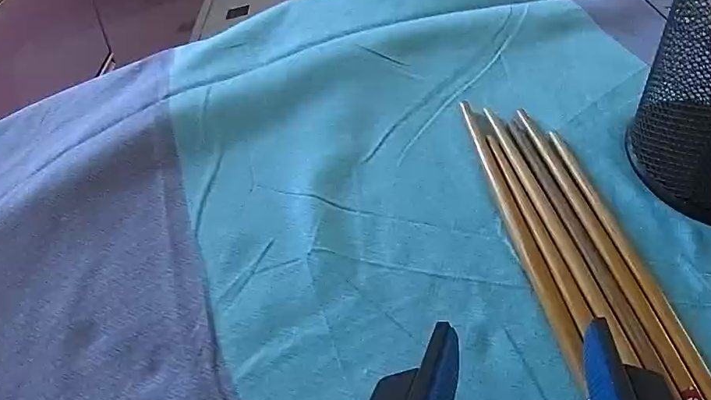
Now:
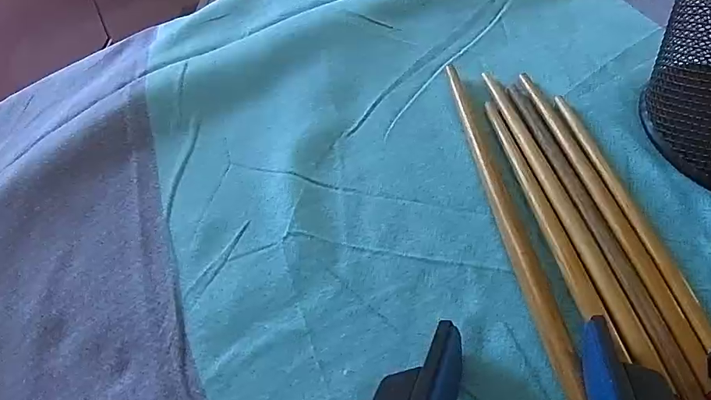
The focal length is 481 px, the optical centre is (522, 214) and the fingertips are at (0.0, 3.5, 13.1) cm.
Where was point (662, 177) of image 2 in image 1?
[644, 204]
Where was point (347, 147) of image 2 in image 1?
[363, 173]
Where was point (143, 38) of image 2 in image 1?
[161, 60]
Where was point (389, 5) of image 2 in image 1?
[399, 42]
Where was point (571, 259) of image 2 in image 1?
[564, 274]
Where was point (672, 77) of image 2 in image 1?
[654, 114]
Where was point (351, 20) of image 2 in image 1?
[364, 55]
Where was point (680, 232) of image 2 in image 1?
[660, 253]
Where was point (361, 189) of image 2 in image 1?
[377, 211]
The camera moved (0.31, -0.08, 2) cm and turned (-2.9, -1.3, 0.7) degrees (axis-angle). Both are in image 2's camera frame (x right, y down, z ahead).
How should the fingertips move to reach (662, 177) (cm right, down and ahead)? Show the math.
In image 1: (644, 204)
Lens distortion: small
Without the rotation = (644, 204) rotated by (2.9, 1.3, -0.7) degrees = (656, 178)
Disparity in x = 656 − 662 = -6 px, too small to triangulate
Depth ≈ 16.1 cm
Right of the camera = (x − centre x) × depth / focal length = (662 − 522) × 16.1 / 481 = 4.7 cm
Down from the camera = (y − centre y) × depth / focal length = (177 − 214) × 16.1 / 481 = -1.2 cm
From the fingertips = (right, down, depth) − fingertips = (4.7, -1.2, 16.1) − (0.0, 3.5, 13.1) = (4.7, -4.7, 3.0) cm
If I closed now, would that point be between the fingertips? no
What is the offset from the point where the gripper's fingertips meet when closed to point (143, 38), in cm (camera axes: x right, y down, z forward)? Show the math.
In image 1: (161, 60)
Lens distortion: too large to triangulate
Depth ≈ 18.4 cm
Right of the camera ≈ -20.2 cm
Down from the camera ≈ -9.4 cm
From the fingertips = (right, down, depth) − fingertips = (-20.2, -9.4, 18.4) − (0.0, 3.5, 13.1) = (-20.2, -12.9, 5.3) cm
If I closed now, would that point be between the fingertips? no
